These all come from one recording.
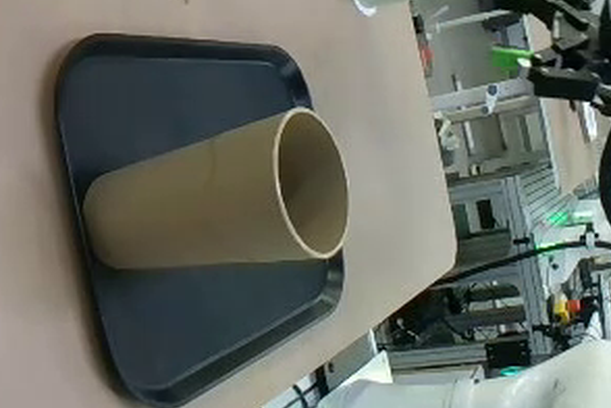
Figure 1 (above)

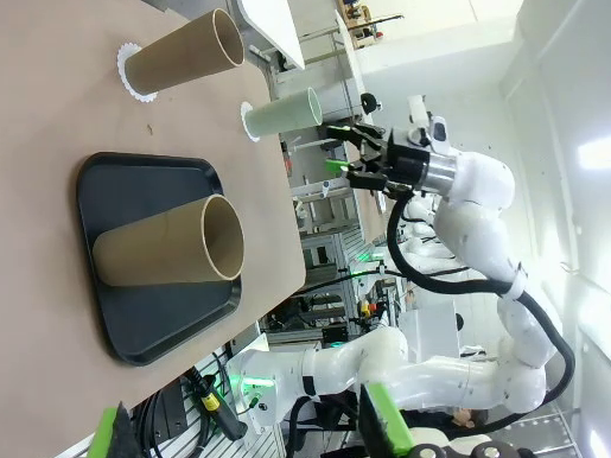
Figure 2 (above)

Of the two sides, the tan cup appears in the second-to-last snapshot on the left.
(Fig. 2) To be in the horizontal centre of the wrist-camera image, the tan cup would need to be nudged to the right.
